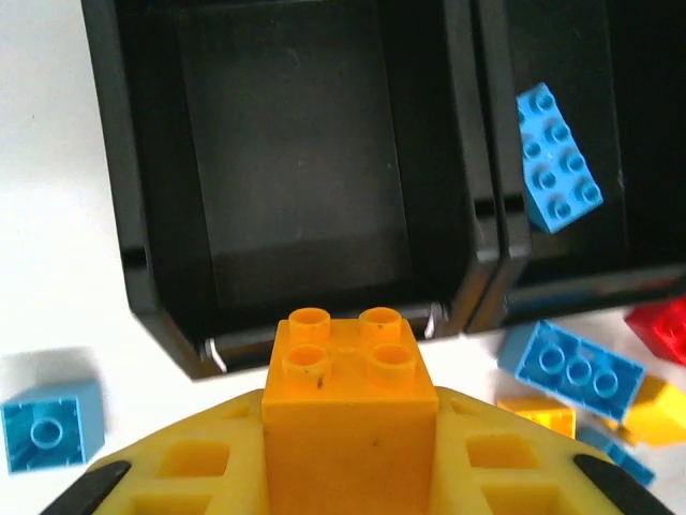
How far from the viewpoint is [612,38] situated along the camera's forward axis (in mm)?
217

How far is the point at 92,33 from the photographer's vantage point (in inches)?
4.89

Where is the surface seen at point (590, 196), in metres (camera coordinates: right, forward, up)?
(0.119, 0.203, 0.029)

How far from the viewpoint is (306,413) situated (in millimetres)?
73

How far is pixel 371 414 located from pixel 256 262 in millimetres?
144

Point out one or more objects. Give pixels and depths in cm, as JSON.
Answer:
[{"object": "yellow-orange brick", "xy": [347, 402], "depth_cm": 7.2}, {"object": "empty black bin", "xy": [289, 161], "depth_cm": 20.6}]

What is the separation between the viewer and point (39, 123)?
19.4cm

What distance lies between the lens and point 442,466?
62 millimetres

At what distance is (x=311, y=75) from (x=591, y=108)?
0.148 meters

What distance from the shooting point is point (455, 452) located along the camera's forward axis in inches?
2.62

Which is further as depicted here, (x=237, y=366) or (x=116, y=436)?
(x=116, y=436)

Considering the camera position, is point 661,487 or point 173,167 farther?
point 661,487

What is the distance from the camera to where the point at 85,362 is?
0.203 m

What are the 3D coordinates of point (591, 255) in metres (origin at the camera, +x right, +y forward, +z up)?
(0.132, 0.224, 0.001)

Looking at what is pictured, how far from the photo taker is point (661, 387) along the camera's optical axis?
0.673ft

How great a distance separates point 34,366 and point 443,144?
8.36 inches

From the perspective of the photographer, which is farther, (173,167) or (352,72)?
(352,72)

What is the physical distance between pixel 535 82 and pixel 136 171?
0.645 ft
